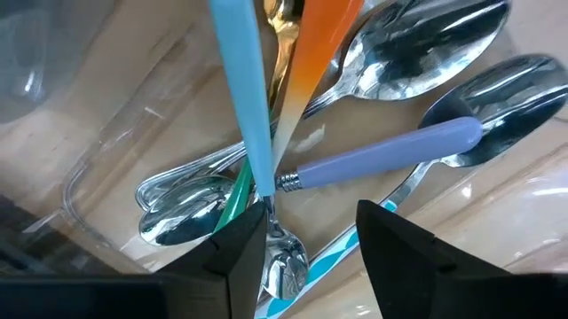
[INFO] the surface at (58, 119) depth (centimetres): 14
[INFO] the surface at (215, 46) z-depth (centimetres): 12
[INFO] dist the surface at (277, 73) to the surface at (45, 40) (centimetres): 9
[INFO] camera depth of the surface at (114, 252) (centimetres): 17
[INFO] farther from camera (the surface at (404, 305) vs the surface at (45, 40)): surface at (45, 40)
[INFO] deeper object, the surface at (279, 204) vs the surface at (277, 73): surface at (279, 204)
